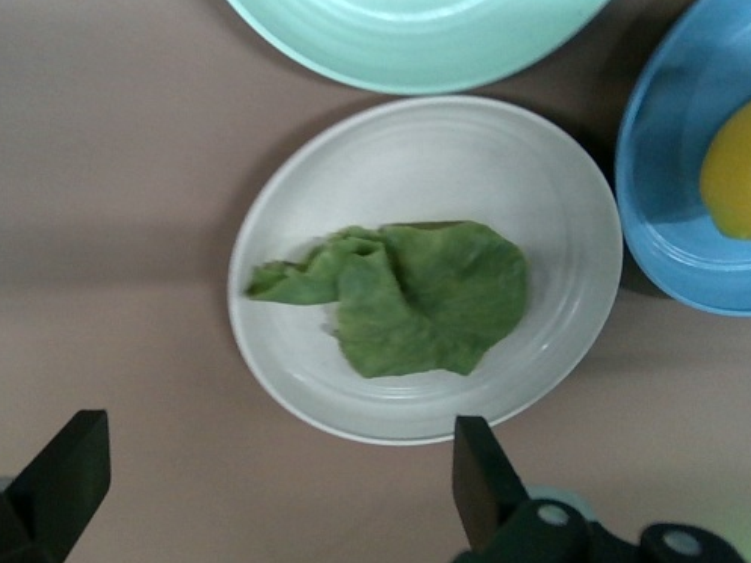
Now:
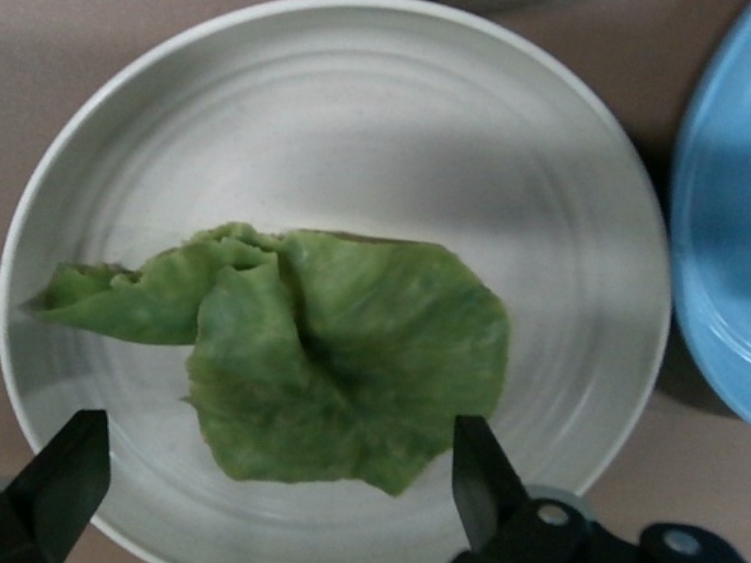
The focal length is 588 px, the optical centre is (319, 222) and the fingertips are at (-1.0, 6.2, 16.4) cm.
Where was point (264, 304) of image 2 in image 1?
[379, 273]
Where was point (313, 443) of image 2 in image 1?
[413, 349]
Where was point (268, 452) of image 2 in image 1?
[386, 358]
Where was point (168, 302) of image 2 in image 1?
[321, 279]
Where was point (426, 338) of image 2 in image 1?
[476, 278]
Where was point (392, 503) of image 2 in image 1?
[464, 380]
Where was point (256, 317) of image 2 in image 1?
[374, 281]
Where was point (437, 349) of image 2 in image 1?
[483, 283]
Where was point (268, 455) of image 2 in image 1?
[386, 360]
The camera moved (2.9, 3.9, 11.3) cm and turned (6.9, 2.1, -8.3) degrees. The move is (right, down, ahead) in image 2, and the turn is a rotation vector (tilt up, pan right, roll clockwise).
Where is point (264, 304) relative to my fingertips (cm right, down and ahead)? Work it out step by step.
Same point in image 1: (379, 273)
Lens distortion: small
With the camera's turn undone = (379, 273) rotated by (-6.9, -2.1, 8.3) degrees = (345, 352)
Shift in x = 345 - 264 = 81 px
Pixels from centre = 345 - 319 = 26 px
Depth = (focal length * move right - pixels from centre * move ahead) / shift = (588 * 2.9 - 26 * 11.3) / 81 = (1705.2 - 293.8) / 81 = 1411.4 / 81 = 17.4 cm
Right of the camera = (x - centre x) * depth / focal length = (264 - 319) * 17.4 / 588 = -1.6 cm
Down from the camera = (y - centre y) * depth / focal length = (304 - 222) * 17.4 / 588 = 2.4 cm
Offset = (right, down, depth) - fingertips = (-1.6, 2.4, 17.4) - (-1.0, 6.2, 16.4) = (-0.6, -3.8, 1.0) cm
Would closing now pinch that exact spot? no
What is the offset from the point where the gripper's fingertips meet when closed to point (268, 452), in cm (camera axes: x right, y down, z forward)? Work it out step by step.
Same point in image 1: (386, 358)
Lens distortion: small
With the camera's turn undone = (386, 358) rotated by (-6.9, -2.1, 8.3) degrees = (340, 441)
Shift in x = 340 - 268 = 72 px
Pixels from centre = 340 - 319 = 21 px
Depth = (focal length * move right - pixels from centre * move ahead) / shift = (588 * 2.9 - 21 * 11.3) / 72 = (1705.2 - 237.3) / 72 = 1467.9 / 72 = 20.4 cm
Right of the camera = (x - centre x) * depth / focal length = (268 - 319) * 20.4 / 588 = -1.8 cm
Down from the camera = (y - centre y) * depth / focal length = (452 - 222) * 20.4 / 588 = 8.0 cm
Offset = (right, down, depth) - fingertips = (-1.8, 8.0, 20.4) - (-1.0, 6.2, 16.4) = (-0.8, 1.8, 4.0) cm
Would closing now pinch that exact spot? no
